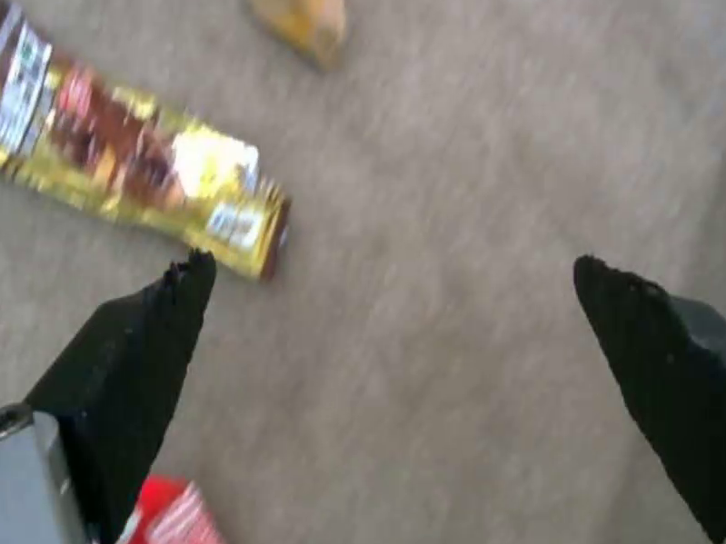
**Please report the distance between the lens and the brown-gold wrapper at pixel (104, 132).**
26.6 centimetres

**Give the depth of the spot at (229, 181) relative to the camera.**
27.4 centimetres

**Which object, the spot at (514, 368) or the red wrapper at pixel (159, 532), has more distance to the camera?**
the spot at (514, 368)

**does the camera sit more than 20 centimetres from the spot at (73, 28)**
yes

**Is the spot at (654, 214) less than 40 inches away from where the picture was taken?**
yes

